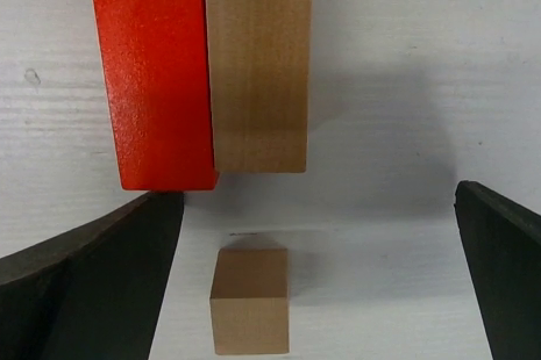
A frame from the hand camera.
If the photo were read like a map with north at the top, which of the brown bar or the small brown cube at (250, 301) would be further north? The brown bar
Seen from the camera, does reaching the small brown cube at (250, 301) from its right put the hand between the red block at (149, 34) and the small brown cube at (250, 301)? No
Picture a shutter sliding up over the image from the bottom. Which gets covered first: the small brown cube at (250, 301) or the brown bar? The small brown cube
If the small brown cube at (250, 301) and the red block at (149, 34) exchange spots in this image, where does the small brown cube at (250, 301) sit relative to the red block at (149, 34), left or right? Left
